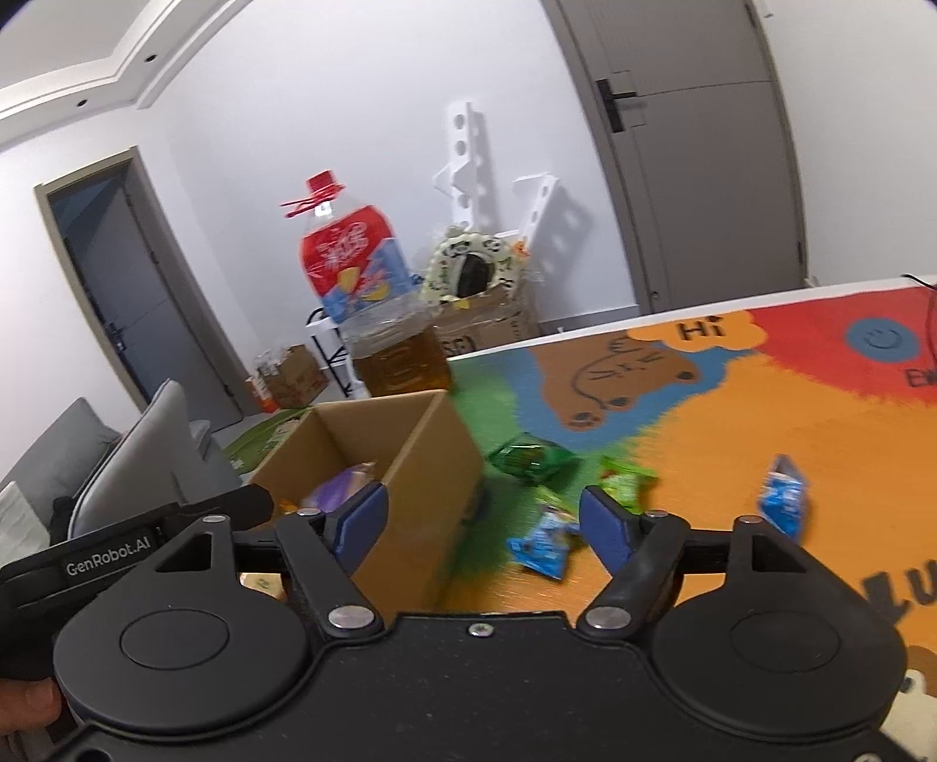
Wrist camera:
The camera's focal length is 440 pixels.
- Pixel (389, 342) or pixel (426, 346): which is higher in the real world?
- Pixel (389, 342).
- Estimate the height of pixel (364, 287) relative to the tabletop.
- 156 millimetres.
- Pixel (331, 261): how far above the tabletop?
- 195 millimetres.
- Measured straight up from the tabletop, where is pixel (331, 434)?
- 65 millimetres.
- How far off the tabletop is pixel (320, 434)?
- 72 millimetres.
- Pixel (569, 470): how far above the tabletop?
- 0 millimetres.
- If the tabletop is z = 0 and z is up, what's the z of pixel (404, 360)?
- 61 millimetres.
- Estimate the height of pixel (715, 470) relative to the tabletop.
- 0 millimetres.
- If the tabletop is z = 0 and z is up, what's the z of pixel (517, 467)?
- 23 millimetres.
